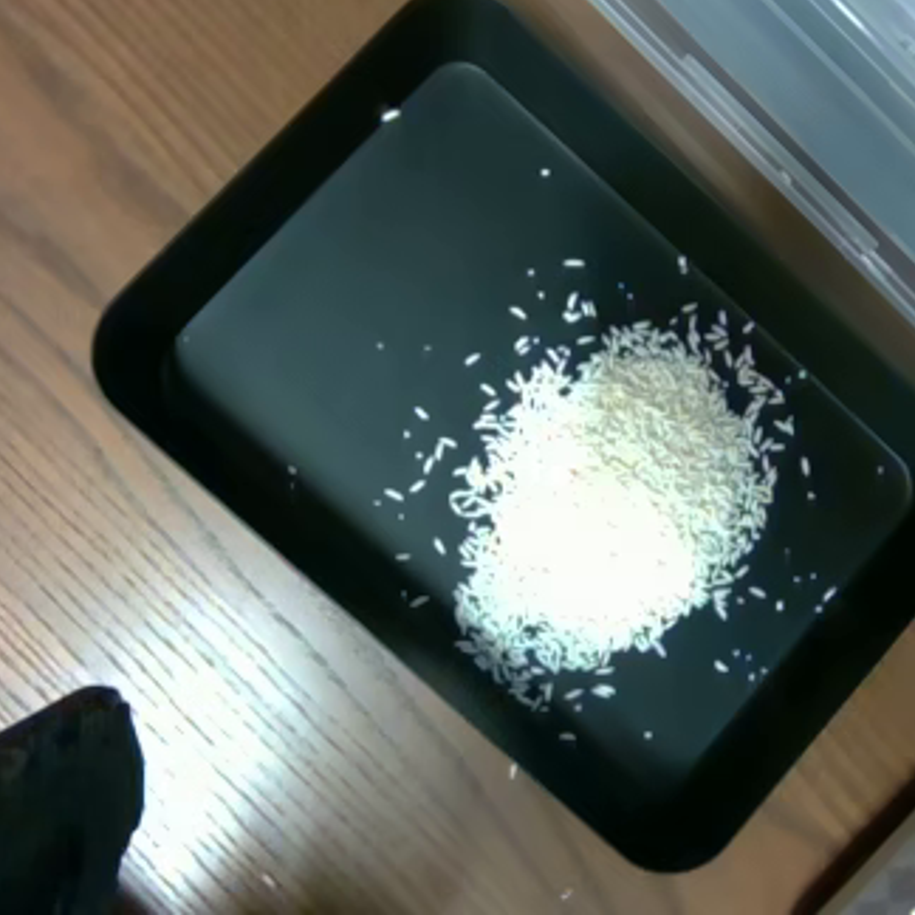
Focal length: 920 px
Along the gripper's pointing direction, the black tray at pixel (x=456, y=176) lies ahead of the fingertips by 28.1 centimeters.
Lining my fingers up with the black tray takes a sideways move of 4.0 centimeters to the left.
